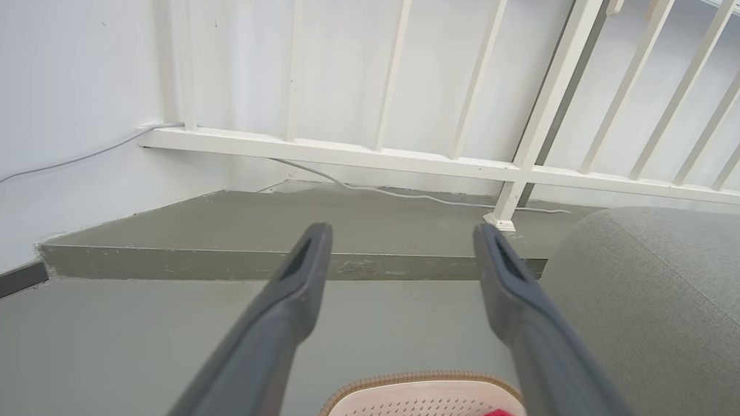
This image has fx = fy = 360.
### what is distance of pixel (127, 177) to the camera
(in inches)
Roughly 27.7 inches

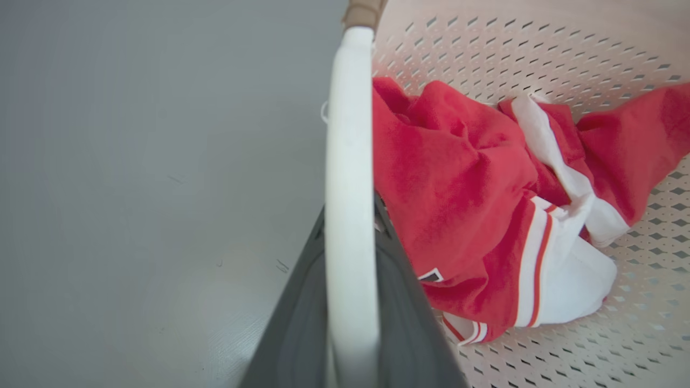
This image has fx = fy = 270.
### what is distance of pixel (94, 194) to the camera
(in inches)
Roughly 9.4 inches

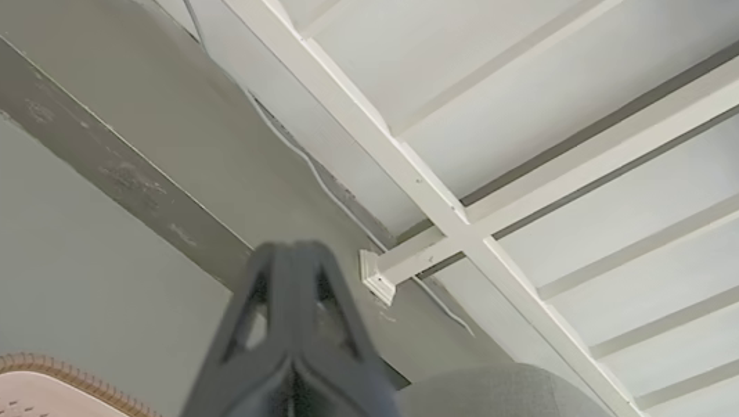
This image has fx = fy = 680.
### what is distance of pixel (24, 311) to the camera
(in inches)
Roughly 22.7 inches

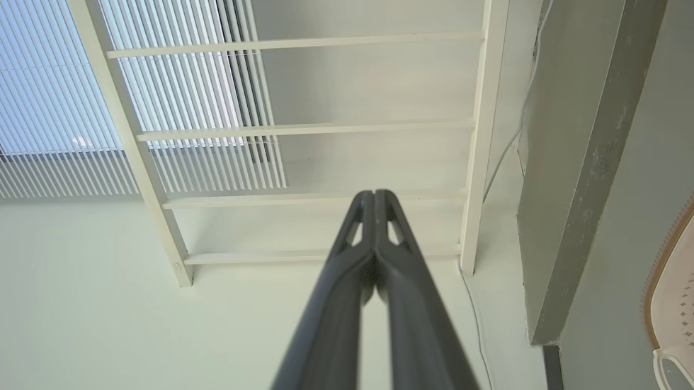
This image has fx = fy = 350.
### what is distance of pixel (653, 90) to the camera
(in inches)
Roughly 21.7 inches

